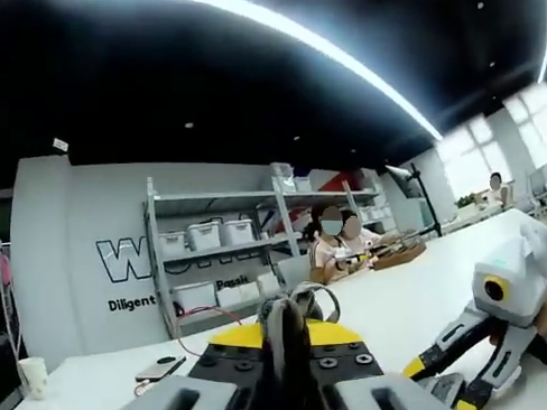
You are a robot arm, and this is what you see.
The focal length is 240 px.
direct distance the surface at (131,55)–the surface at (142,325) (m):
2.5
the surface at (142,325) distance from viewpoint (m):
1.9
closer one (the surface at (400,363), the surface at (368,260)):
surface at (400,363)
camera depth of the surface at (417,162) (m):
5.3
distance from the surface at (368,260) to the surface at (400,363) (m):
1.2
